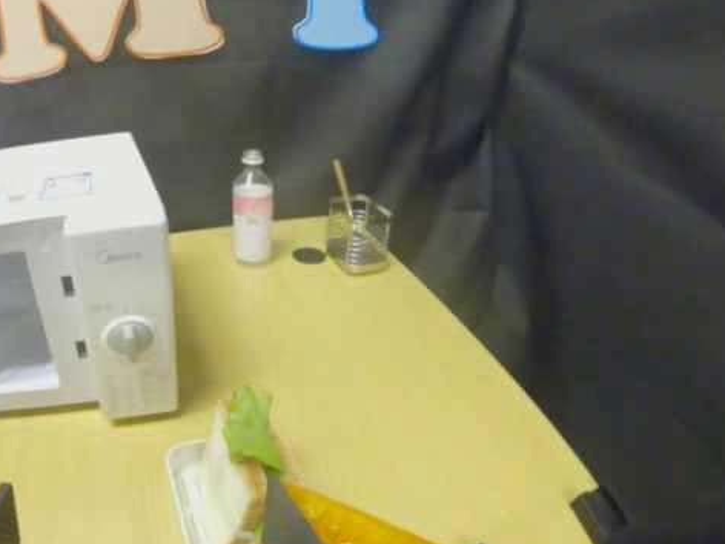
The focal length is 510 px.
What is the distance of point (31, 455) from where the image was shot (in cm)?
36.5

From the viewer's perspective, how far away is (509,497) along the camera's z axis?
1.475ft

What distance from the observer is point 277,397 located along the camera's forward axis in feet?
1.707

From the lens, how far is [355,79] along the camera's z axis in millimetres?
813

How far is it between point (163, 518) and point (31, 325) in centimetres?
30.7

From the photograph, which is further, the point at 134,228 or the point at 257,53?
the point at 257,53

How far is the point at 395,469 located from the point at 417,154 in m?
0.687

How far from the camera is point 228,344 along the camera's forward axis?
58.1cm

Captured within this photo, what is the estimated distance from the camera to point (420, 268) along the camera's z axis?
1.136m

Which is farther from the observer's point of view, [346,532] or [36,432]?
[36,432]

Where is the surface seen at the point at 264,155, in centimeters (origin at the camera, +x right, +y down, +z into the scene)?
(-15.5, -22.2, 81.2)

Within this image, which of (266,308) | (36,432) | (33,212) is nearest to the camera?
(33,212)

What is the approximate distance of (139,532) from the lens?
1.092ft

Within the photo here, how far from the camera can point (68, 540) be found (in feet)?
0.992

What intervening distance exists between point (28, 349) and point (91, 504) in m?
0.217

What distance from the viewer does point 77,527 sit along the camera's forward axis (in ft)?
1.035

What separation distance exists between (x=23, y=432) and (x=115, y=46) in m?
0.611

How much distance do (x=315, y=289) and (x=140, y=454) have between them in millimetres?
384

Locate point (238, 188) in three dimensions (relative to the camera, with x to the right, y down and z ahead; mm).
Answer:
(-178, -141, 711)

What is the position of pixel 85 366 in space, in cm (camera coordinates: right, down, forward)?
(-25.7, 10.4, 40.6)

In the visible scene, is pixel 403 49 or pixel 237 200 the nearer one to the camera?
pixel 237 200

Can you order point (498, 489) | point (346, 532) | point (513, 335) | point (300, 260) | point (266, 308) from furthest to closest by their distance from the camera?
point (513, 335)
point (300, 260)
point (266, 308)
point (498, 489)
point (346, 532)

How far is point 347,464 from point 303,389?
0.397 ft
